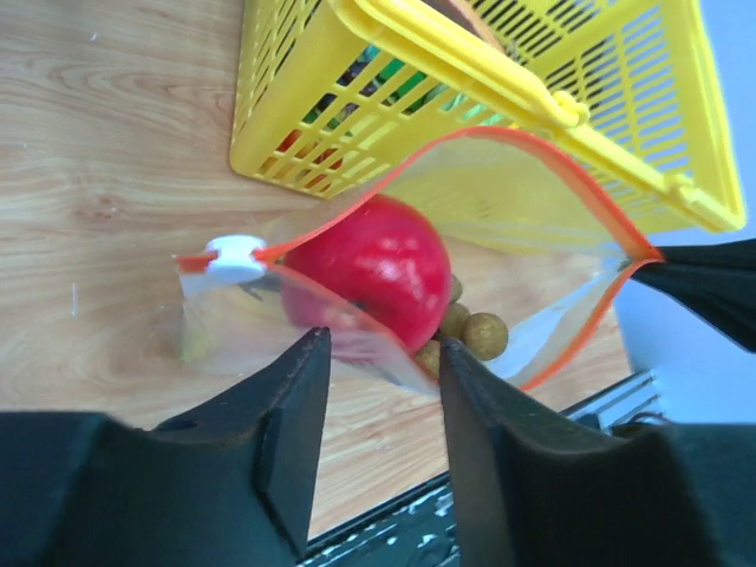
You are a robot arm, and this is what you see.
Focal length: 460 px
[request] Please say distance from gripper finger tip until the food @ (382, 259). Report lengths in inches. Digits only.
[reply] 2.1
